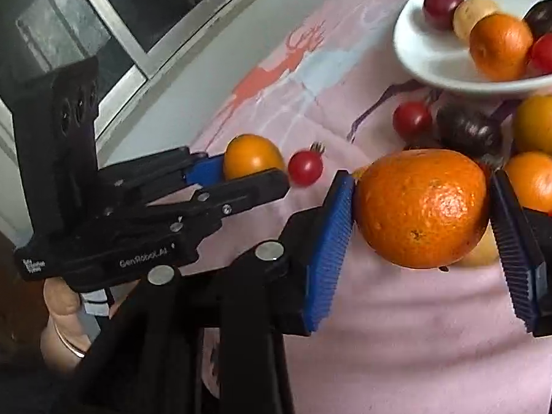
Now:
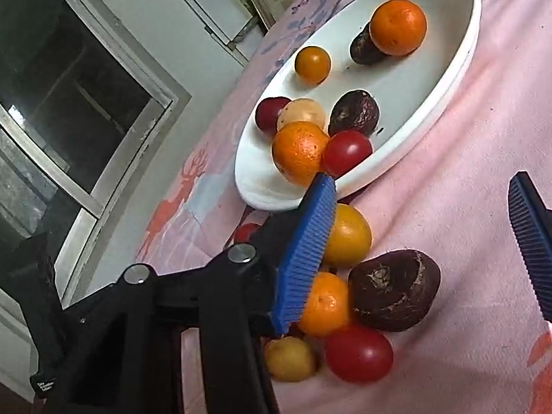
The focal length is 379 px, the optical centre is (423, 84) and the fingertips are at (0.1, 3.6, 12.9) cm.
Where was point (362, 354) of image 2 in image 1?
out of view
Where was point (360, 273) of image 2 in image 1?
out of view
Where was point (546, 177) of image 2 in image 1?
out of view
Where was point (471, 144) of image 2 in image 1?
out of view
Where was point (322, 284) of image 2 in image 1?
[540, 164]
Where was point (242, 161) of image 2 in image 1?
[403, 40]
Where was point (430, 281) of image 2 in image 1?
out of view
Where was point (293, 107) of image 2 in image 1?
[478, 2]
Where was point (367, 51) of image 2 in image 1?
out of view
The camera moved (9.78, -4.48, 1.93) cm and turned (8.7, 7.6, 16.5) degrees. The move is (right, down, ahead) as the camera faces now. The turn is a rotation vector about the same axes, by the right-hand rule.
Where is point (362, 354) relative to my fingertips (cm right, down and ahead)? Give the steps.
Match in image 1: out of view, so can't triangulate
Depth ≈ 12.8 cm
Right of the camera ≈ -2.6 cm
Down from the camera ≈ 11.4 cm
Offset = (right, down, depth) − fingertips = (-2.6, 11.4, 12.8) − (0.1, 3.6, 12.9) = (-2.7, 7.8, -0.1) cm
Between the fingers? no
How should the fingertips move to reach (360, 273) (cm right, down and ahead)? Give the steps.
Match in image 1: out of view, so can't triangulate
Depth ≈ 16.3 cm
Right of the camera ≈ -3.0 cm
Down from the camera ≈ 9.0 cm
Offset = (right, down, depth) − fingertips = (-3.0, 9.0, 16.3) − (0.1, 3.6, 12.9) = (-3.1, 5.4, 3.4) cm
Between the fingers? no
